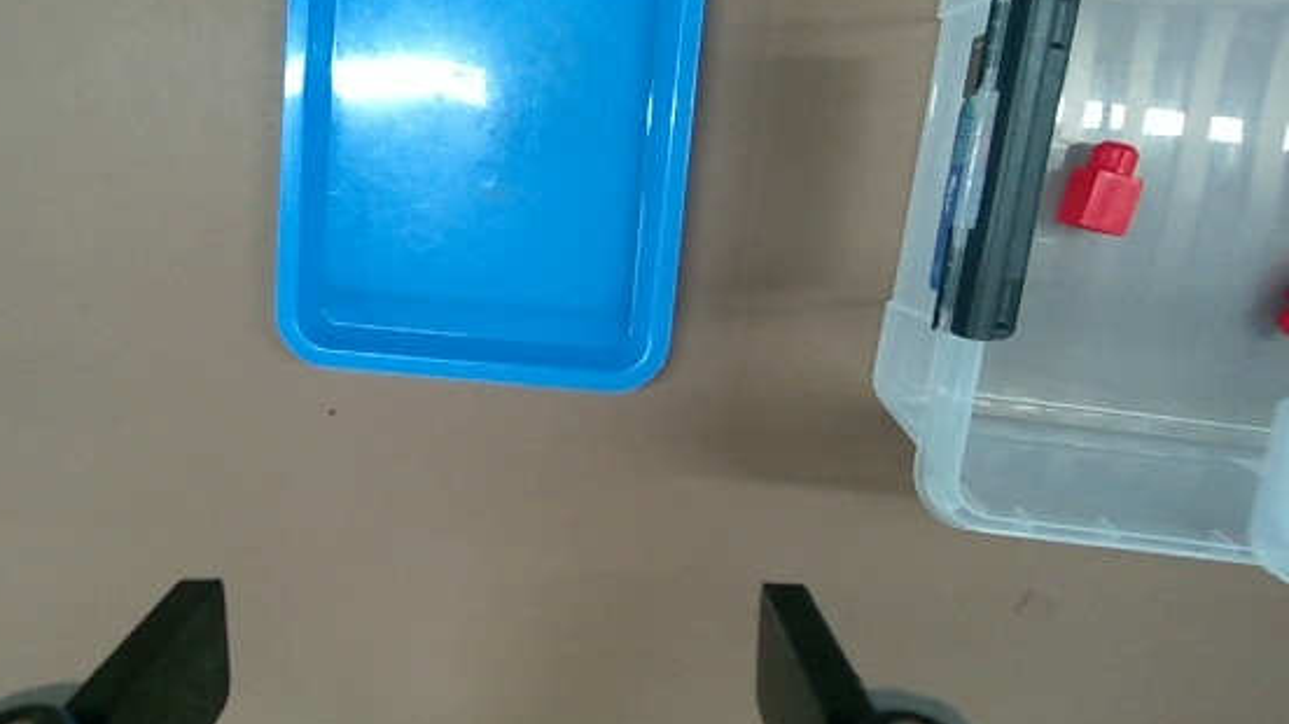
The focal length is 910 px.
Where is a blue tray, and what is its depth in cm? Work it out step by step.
Location: (498, 15)
Edge pixels: (285, 104), (690, 136)
Size in pixels = √((690 − 285)² + (136 − 104)²) = 406 px
True size ≈ 26.4 cm
Distance from the camera = focal length × true size / size in pixels = 910 × 26.4 / 406 = 59.2 cm
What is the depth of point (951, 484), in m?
0.471
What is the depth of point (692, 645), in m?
0.669
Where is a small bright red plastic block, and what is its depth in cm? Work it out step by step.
Location: (1105, 190)
Edge pixels: (1090, 230), (1119, 143)
Size in pixels = √((1119 − 1090)² + (230 − 143)²) = 92 px
True size ≈ 5.8 cm
Distance from the camera = focal length × true size / size in pixels = 910 × 5.8 / 92 = 57.4 cm
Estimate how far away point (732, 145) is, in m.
0.612
